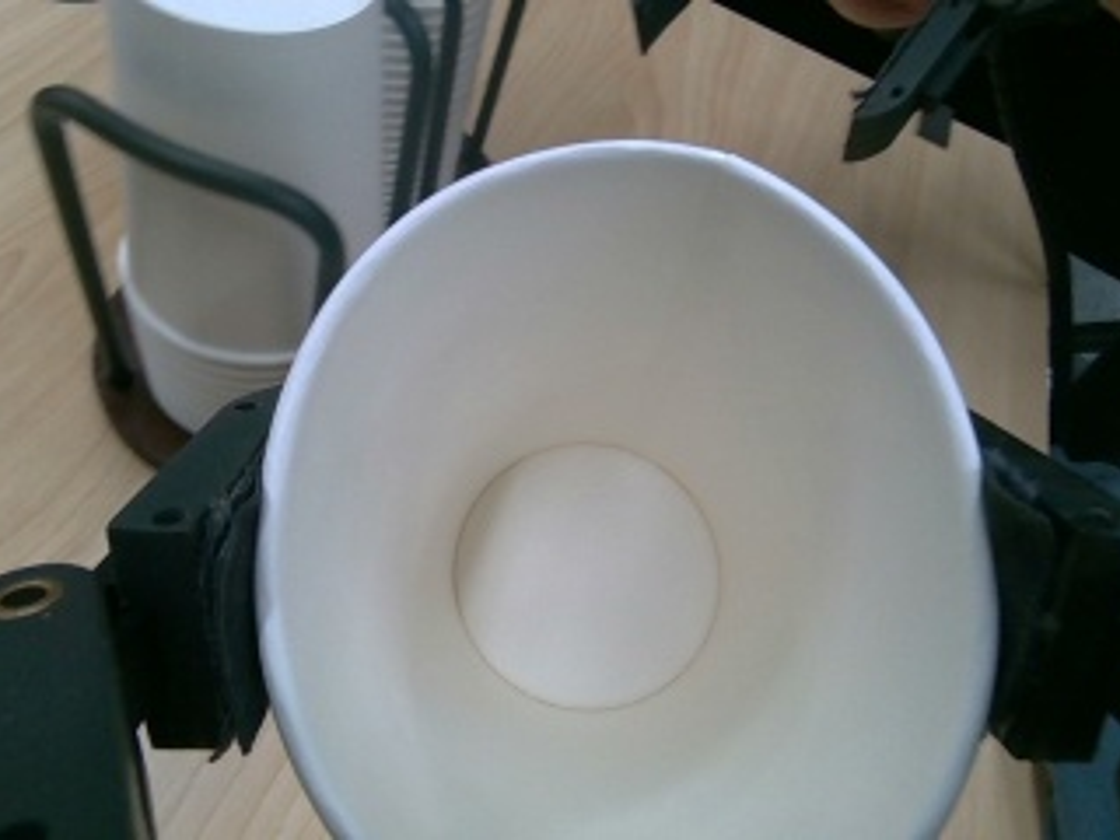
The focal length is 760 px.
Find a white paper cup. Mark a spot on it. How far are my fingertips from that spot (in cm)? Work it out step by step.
Where the fingertips would meet: at (572, 470), depth ≈ 11.4 cm
White paper cup: at (628, 610), depth ≈ 12.1 cm
Ahead = object depth - fingertip depth = 12.1 - 11.4 = 0.7 cm
Right of the fingertips ≈ 1.0 cm
Down from the fingertips ≈ 2.3 cm
Total distance = √(ahead² + right² + down²) = √(0.7² + 1.0² + 2.3²) = 2.6 cm
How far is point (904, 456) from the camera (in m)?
0.079
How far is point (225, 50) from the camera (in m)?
0.140
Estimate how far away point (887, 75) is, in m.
0.192
